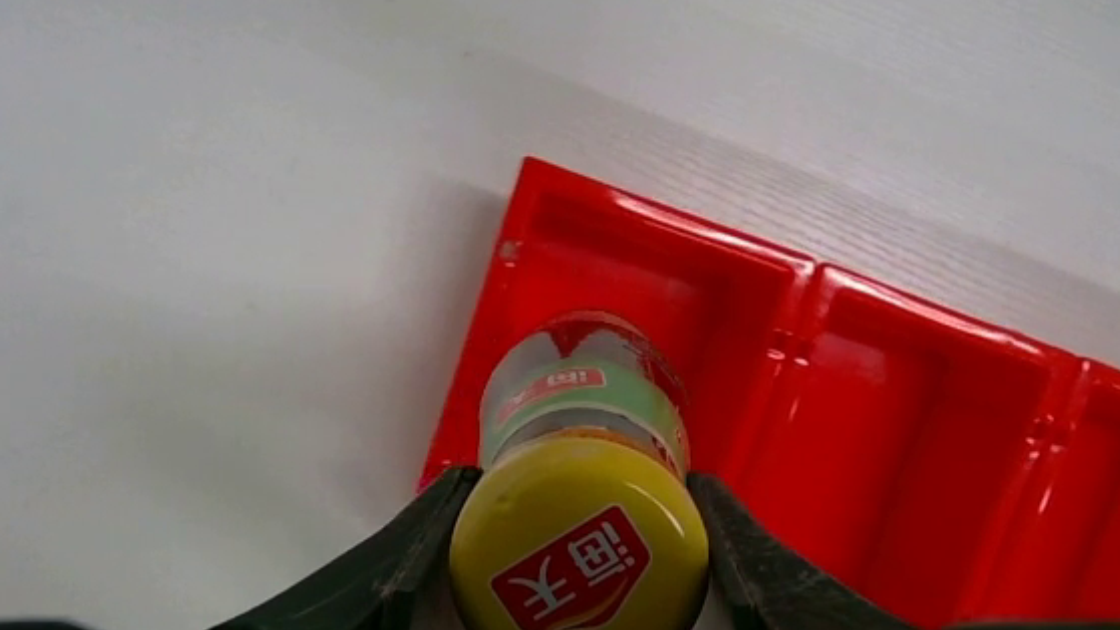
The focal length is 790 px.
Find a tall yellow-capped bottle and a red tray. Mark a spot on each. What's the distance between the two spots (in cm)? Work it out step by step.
Tall yellow-capped bottle: pixel (577, 548), depth: about 10.4 cm
Red tray: pixel (970, 470), depth: about 35.4 cm
Difference in the image plane: about 16.3 cm
Depth difference = 35.4 - 10.4 = 25.0 cm
Distance = sqrt(difference in the image plane^2 + depth difference^2) = sqrt(16.3^2 + 25.0^2) = 29.8 cm
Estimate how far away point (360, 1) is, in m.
0.34
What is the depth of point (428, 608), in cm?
8.4
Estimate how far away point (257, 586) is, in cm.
37.3
